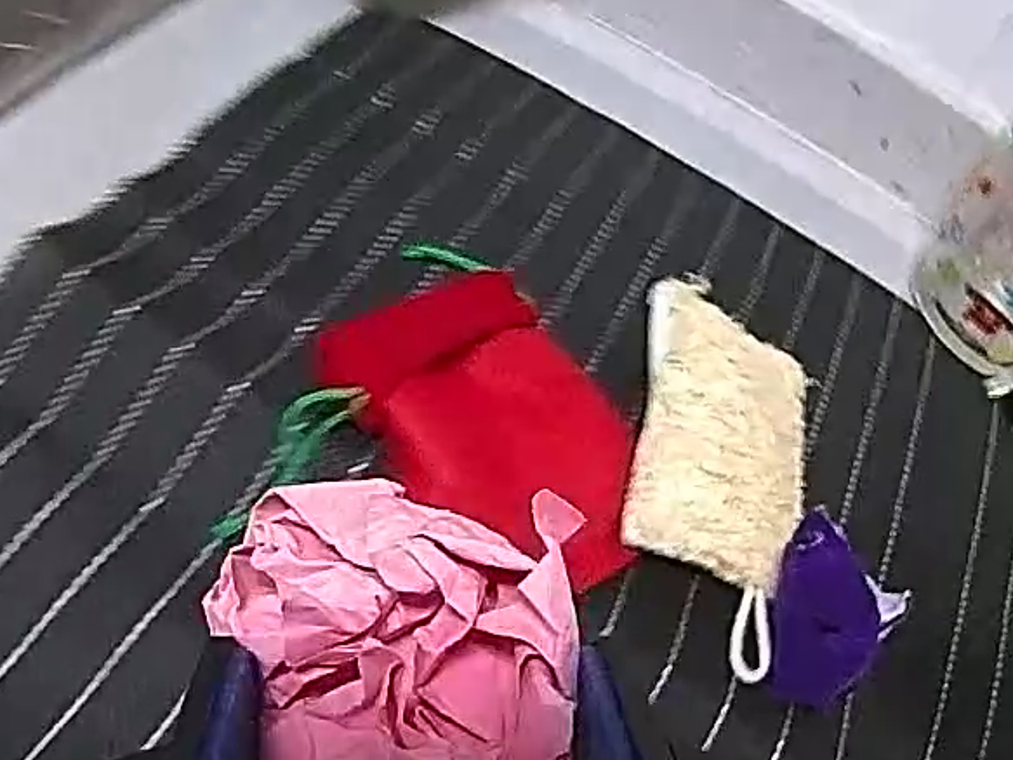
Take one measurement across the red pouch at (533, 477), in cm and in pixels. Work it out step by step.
True size ≈ 10.0 cm
Endpoints: (392, 303), (613, 576)
Apparent size = √((613 - 392)² + (576 - 303)²) = 351 px
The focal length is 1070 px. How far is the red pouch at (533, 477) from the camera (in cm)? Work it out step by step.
Distance from the camera = focal length × true size / apparent size = 1070 × 10.0 / 351 = 30.5 cm
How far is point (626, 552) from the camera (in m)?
0.30
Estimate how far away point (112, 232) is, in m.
0.33
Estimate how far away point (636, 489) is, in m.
0.30
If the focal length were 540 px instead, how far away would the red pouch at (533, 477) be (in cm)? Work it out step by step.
Distance from the camera = focal length × true size / apparent size = 540 × 10.0 / 351 = 15.4 cm
